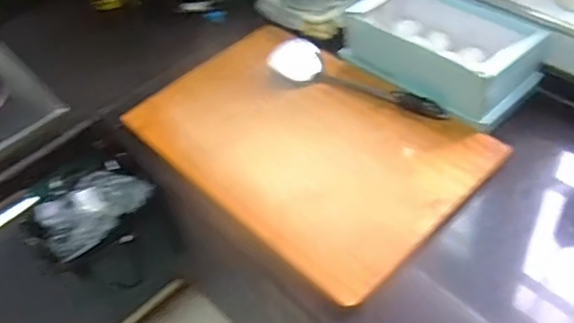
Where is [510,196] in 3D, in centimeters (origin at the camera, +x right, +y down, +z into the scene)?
(60.3, 9.5, 151.9)

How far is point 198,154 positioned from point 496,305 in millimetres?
1223

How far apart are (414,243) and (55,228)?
0.66 metres

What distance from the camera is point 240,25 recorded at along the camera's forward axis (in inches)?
47.98

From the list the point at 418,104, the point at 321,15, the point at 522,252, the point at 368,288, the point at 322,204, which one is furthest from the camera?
the point at 522,252

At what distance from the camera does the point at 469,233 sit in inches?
64.67

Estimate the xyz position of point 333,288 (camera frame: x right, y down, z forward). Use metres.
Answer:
(0.061, 0.168, 0.742)

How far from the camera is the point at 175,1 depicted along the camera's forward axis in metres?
1.18

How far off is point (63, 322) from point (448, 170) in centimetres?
103.6

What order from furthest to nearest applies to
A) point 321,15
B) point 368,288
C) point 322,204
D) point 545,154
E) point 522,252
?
point 522,252 > point 545,154 > point 321,15 > point 322,204 > point 368,288

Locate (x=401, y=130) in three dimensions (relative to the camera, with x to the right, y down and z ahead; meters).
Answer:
(0.175, -0.047, 0.859)

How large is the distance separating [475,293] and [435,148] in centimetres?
105.1

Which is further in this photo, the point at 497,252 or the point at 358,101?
the point at 497,252

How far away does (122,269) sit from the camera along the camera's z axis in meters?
1.09

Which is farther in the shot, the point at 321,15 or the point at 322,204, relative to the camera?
the point at 321,15

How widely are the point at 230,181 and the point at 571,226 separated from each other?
0.64m

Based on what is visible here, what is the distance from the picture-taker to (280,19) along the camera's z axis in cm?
107.9

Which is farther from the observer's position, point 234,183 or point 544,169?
point 544,169

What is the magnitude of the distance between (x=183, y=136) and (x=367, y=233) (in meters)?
0.35

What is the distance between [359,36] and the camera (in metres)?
0.96

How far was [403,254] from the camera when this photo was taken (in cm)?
76.0

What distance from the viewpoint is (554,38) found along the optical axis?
0.85 m

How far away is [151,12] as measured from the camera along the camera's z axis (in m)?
1.23
